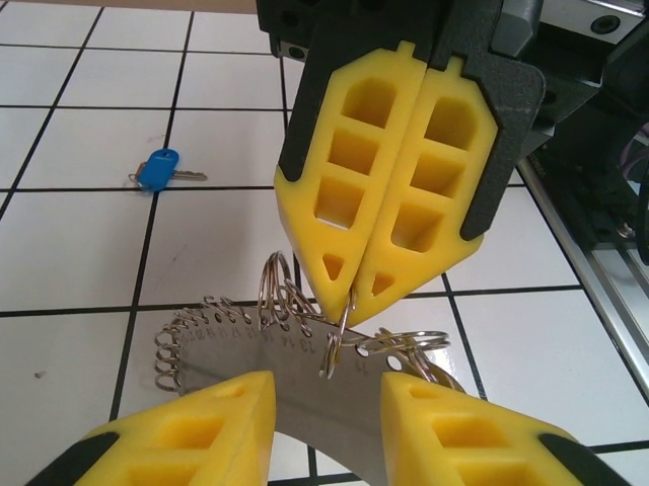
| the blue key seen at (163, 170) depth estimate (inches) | 11.9 |
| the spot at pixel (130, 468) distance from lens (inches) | 2.3 |
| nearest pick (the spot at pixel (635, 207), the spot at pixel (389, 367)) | spot at pixel (389, 367) |
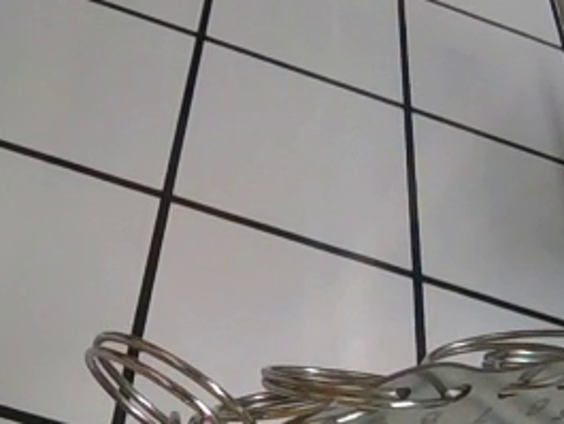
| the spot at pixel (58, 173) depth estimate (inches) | 11.5 |
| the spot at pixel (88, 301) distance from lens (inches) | 10.4 |
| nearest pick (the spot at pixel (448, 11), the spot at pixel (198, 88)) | spot at pixel (198, 88) |
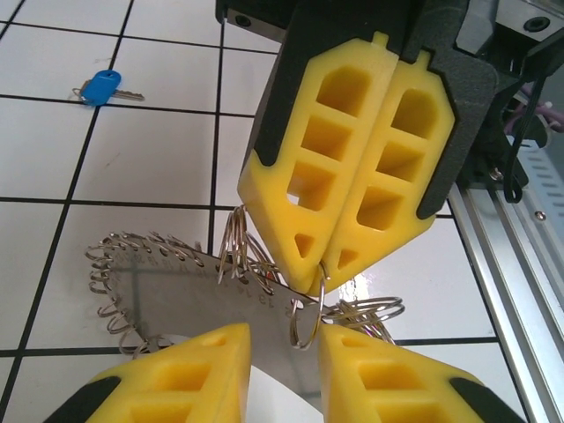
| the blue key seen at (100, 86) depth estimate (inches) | 11.8 |
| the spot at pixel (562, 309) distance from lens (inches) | 10.3 |
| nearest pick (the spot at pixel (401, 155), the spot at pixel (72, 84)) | spot at pixel (401, 155) |
